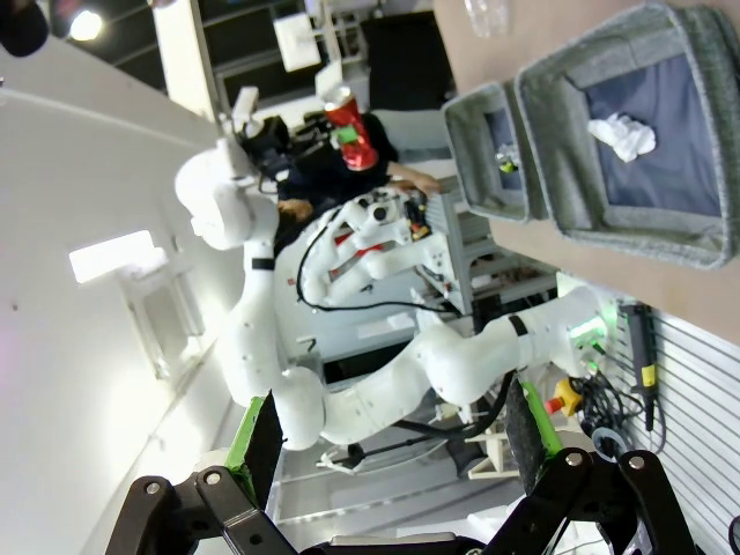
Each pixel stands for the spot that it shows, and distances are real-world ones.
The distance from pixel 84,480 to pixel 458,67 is 6.8 ft.
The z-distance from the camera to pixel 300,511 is 13.4 ft.
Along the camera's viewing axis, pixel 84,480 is 4.7 ft out.
